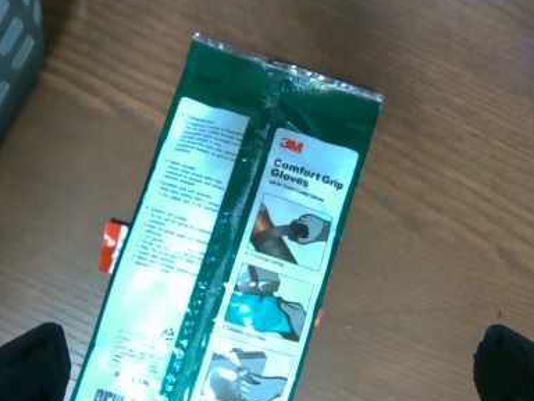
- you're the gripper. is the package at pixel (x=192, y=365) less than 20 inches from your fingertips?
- yes
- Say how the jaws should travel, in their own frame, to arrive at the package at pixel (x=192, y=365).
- 1.9 inches to the left, then 6.0 inches down, then 5.4 inches forward
